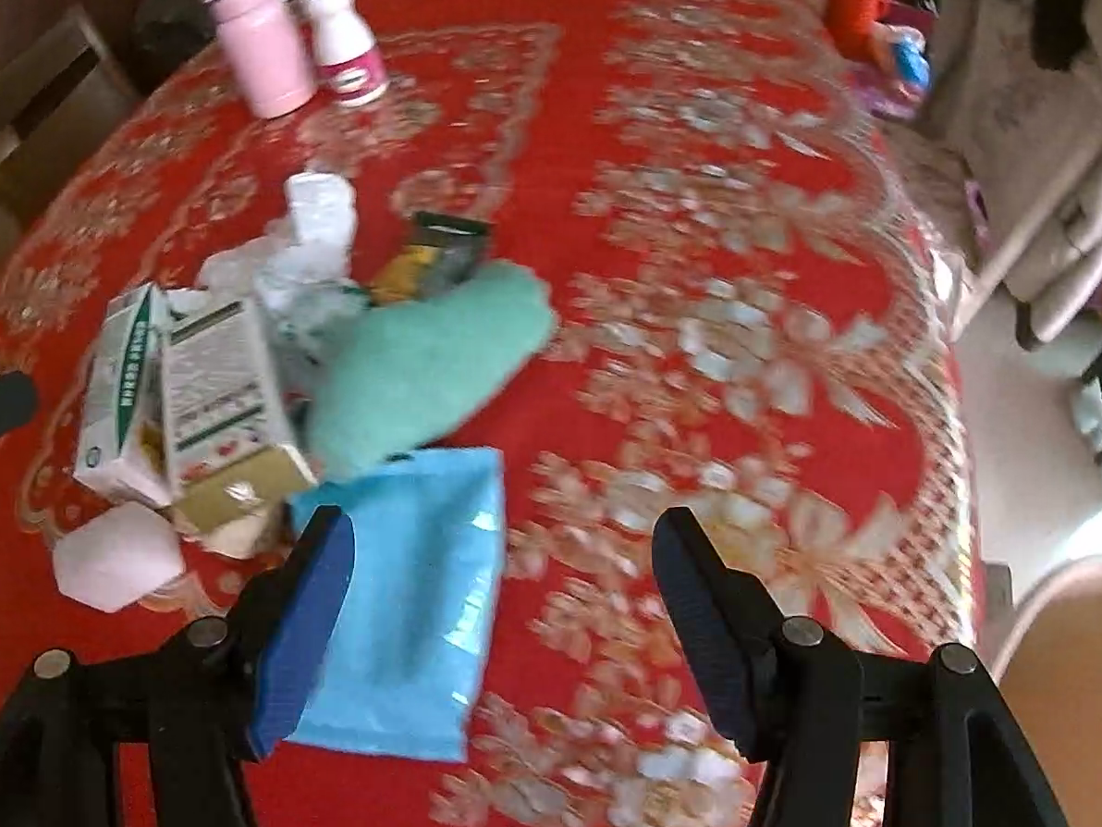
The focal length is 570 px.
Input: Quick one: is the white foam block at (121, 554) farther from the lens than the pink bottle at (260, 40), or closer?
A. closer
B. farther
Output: A
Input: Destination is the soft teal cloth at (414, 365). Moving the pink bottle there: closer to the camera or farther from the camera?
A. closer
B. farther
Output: A
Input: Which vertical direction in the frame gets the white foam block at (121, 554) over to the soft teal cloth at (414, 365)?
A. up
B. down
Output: A
